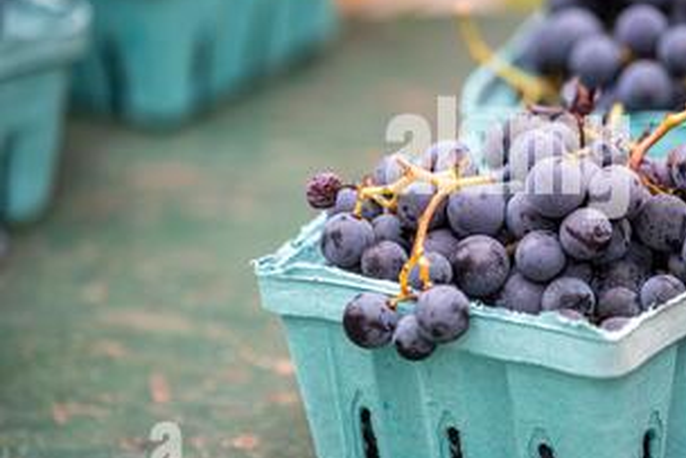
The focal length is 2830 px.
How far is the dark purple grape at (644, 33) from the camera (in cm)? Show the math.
Opposite edges: (653, 6), (630, 51)
Actual span ~ 2.1 cm
Apparent span = sqrt((653 - 630)**2 + (51 - 6)**2) = 51 px
Depth = focal length * actual span / apparent span = 2830 * 2.1 / 51 = 116.5 cm
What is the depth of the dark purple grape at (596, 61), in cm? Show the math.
Opposite edges: (612, 38), (584, 82)
Actual span ~ 2.1 cm
Apparent span = sqrt((612 - 584)**2 + (82 - 38)**2) = 52 px
Depth = focal length * actual span / apparent span = 2830 * 2.1 / 52 = 114.3 cm
